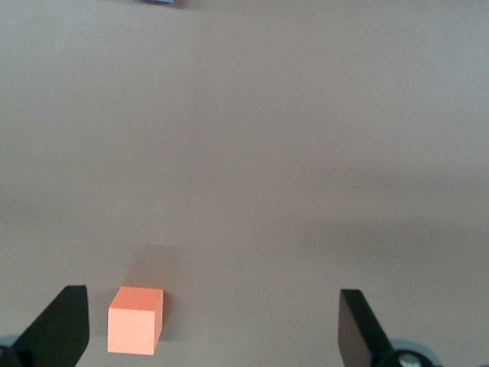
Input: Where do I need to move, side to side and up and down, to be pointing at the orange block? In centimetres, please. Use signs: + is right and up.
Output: (-12.8, -20.0)
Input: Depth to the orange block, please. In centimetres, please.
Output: 55.2
